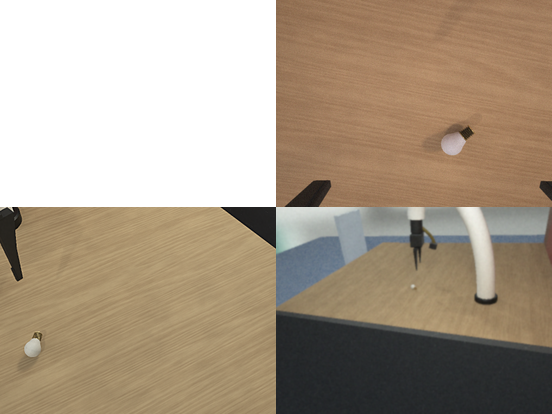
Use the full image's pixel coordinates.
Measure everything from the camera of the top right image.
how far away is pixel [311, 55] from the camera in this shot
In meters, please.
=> 0.164 m
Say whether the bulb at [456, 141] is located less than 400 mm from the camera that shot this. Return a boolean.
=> true
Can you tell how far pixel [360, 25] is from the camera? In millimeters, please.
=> 158 mm
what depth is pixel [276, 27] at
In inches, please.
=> 6.2 in
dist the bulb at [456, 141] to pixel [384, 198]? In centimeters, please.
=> 11.7 cm
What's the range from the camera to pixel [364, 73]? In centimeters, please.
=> 17.1 cm
